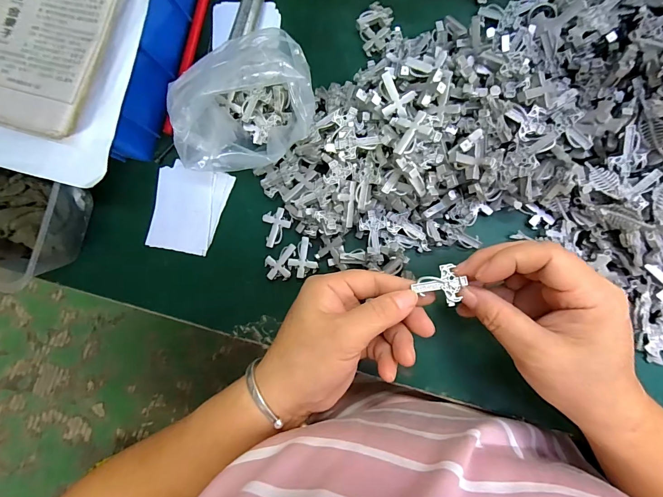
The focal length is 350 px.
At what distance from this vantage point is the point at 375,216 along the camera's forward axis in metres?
0.281

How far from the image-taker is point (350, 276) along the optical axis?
0.757 ft

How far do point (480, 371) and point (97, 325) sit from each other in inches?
46.00

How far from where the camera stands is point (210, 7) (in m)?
0.320

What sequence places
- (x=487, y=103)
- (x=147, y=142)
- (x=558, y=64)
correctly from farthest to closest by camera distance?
(x=147, y=142), (x=558, y=64), (x=487, y=103)

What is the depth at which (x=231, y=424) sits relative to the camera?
0.704 feet

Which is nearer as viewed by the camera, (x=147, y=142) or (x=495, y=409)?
(x=495, y=409)

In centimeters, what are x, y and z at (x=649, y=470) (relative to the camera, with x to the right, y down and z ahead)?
(17.2, 12.0, 19.0)

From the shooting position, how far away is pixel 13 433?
1.118 metres

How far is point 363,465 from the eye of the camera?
184 millimetres

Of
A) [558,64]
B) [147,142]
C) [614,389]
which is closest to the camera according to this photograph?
[614,389]

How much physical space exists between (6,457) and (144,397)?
1.863ft

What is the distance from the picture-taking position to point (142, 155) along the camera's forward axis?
0.307m

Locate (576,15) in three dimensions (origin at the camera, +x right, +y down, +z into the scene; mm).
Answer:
(186, -177, 266)

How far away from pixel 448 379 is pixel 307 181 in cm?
19.5

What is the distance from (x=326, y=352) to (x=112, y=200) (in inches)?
9.84

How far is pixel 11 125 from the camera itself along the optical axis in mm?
223

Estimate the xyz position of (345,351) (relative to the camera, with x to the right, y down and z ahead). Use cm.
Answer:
(0.8, 6.0, 20.2)

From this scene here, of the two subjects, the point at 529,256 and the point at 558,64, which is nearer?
the point at 529,256

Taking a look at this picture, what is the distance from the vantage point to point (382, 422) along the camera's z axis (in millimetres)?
226

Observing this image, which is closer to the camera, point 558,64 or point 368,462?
point 368,462

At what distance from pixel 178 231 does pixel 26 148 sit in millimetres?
115

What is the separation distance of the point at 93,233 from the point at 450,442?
1.099ft
